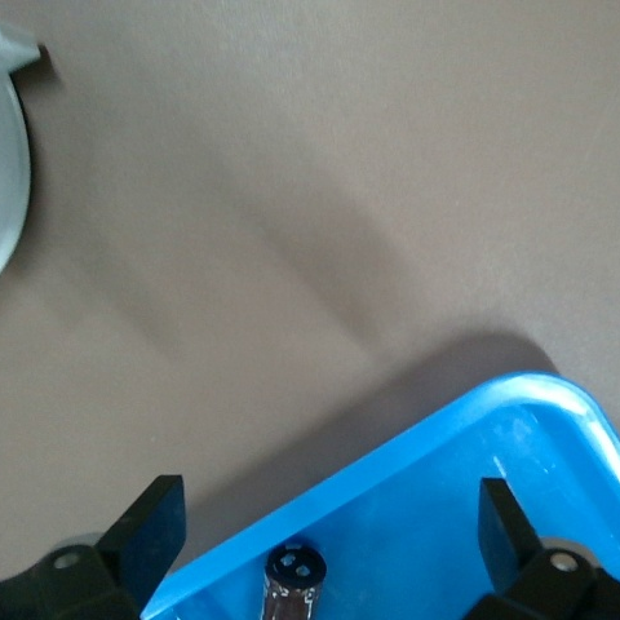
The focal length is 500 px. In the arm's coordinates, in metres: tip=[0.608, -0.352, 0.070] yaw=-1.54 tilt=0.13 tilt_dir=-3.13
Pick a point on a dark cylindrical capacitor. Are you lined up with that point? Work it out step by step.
Dark cylindrical capacitor: pixel (295, 571)
Where the gripper would land: (341, 412)
Gap right in the picture ≈ -0.023 m
Gap up in the picture ≈ -0.072 m
Picture right, in the arm's axes = (cos(yaw), sin(yaw)) = (cos(-1.54), sin(-1.54)) = (0.031, -1.000)
Picture up, in the arm's axes = (-sin(yaw), cos(yaw)) = (1.000, 0.031)
Move = gap right * picture right + gap up * picture up = -0.023 * (0.031, -1.000) + (-0.072) * (1.000, 0.031) = (-0.073, 0.021) m
New position = tip + move = (0.608, -0.352) + (-0.073, 0.021) = (0.535, -0.331) m
Length of the move = sqrt((-0.073)^2 + 0.021^2) = 0.076 m
Lined up (within 0.02 m)? 0.076 >= 0.02, so no
